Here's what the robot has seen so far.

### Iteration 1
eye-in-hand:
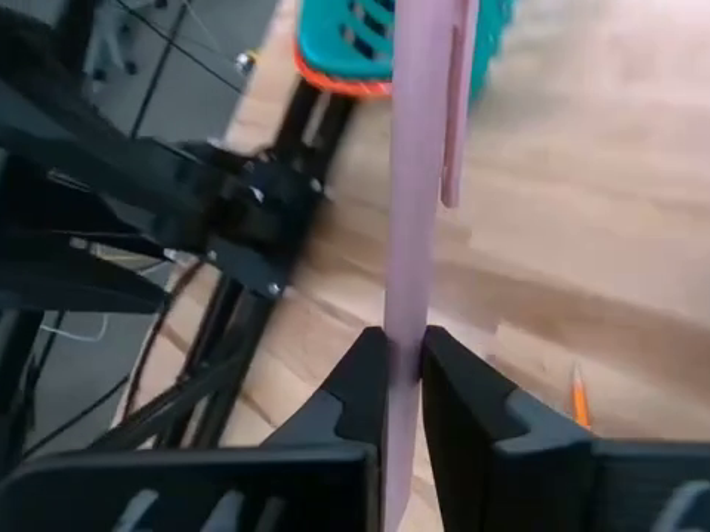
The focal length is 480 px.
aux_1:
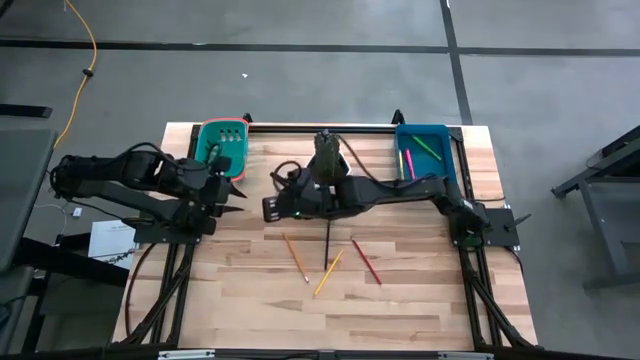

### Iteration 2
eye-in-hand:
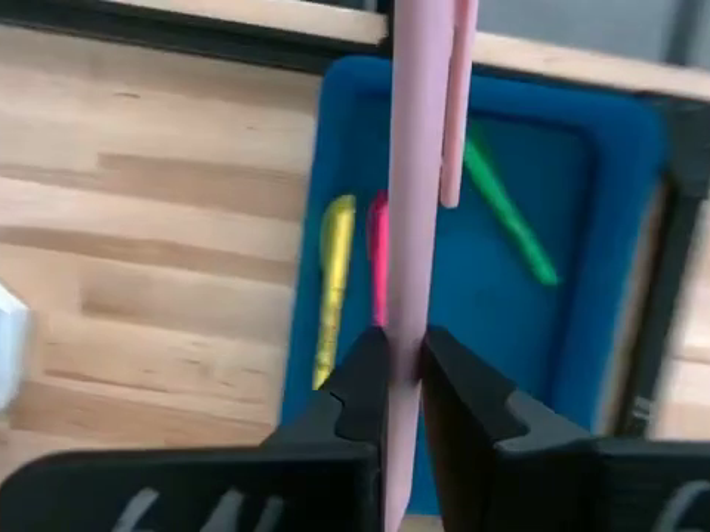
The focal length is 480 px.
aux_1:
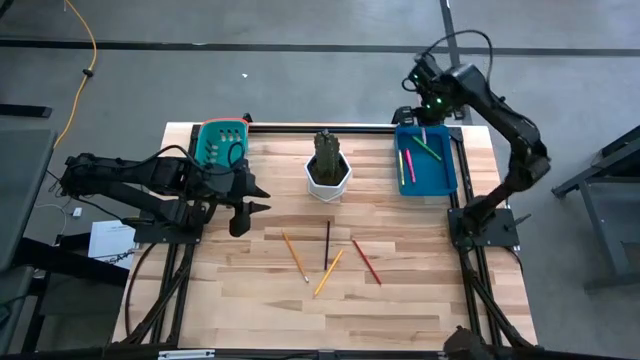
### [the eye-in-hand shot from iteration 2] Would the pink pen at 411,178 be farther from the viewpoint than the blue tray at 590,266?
no

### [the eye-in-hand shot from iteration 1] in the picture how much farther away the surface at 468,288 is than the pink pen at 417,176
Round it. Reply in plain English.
The camera's distance to the surface at 468,288 is greater than its distance to the pink pen at 417,176 by 27 cm.

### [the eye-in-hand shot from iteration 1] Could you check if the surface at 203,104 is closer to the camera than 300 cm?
yes

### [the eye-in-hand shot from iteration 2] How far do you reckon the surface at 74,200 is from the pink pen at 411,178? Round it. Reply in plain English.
The actual distance between the surface at 74,200 and the pink pen at 411,178 is close to 31 cm.

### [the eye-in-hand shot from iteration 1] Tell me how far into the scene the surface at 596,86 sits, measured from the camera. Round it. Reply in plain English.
The estimated depth of the surface at 596,86 from the camera is 34 cm.

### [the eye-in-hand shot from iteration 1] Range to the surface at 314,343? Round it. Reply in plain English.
The camera's distance to the surface at 314,343 comes out to 44 cm.

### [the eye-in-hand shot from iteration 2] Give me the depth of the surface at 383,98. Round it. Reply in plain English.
From the lens, the surface at 383,98 is about 31 cm away.

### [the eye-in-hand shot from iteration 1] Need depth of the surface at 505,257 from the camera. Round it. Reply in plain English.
The camera depth at the surface at 505,257 is 35 cm.

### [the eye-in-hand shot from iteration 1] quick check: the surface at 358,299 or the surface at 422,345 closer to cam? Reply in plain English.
Comparing the surface at 358,299 and the surface at 422,345, the smaller distance from the camera belongs to the surface at 422,345.

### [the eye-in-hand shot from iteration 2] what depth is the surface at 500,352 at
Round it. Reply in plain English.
The distance from the camera to the surface at 500,352 is 34 cm.

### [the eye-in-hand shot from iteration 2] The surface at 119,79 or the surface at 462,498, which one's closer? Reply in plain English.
Of the surface at 462,498 and the surface at 119,79, the lower depth value goes to the surface at 462,498.

